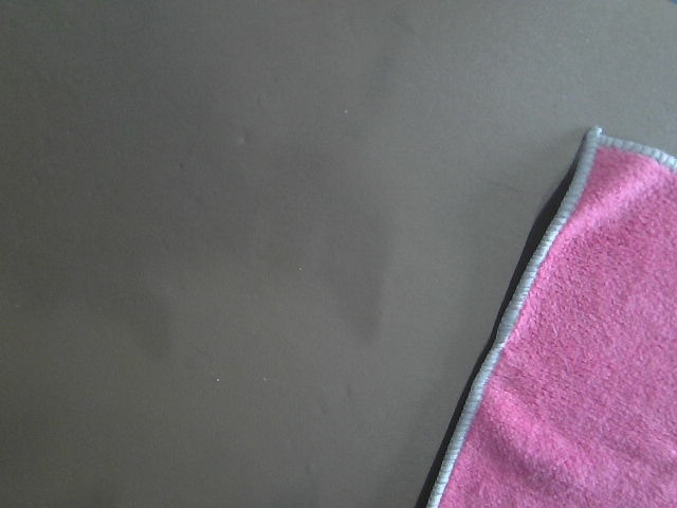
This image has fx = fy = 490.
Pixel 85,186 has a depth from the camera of 8.2 inches.
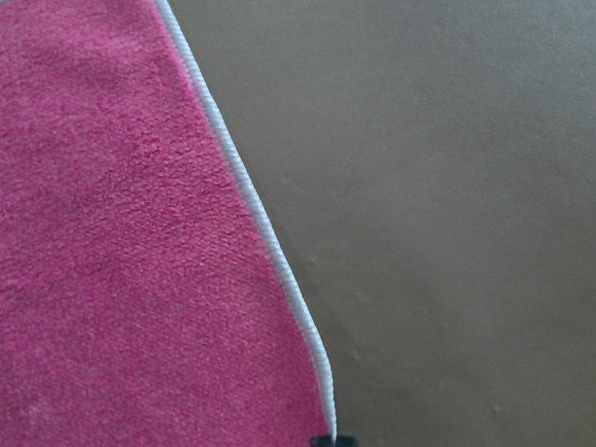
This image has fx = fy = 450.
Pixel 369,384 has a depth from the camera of 7.0 inches.
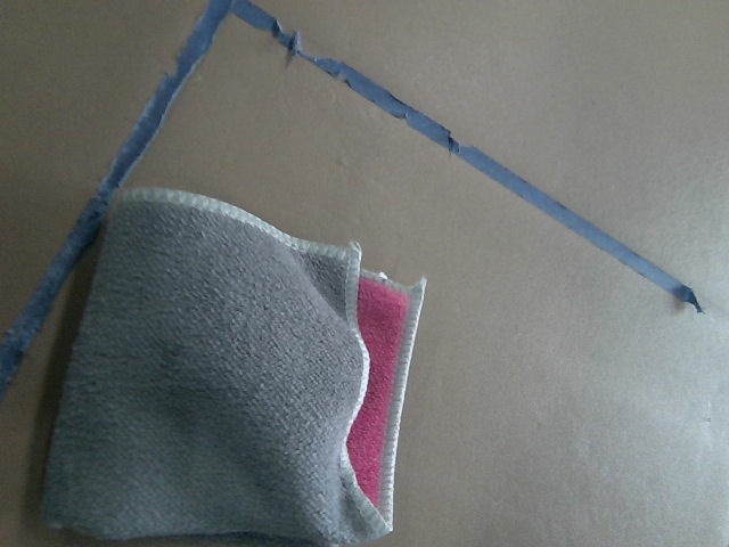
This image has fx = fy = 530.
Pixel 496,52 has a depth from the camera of 11.7 inches.
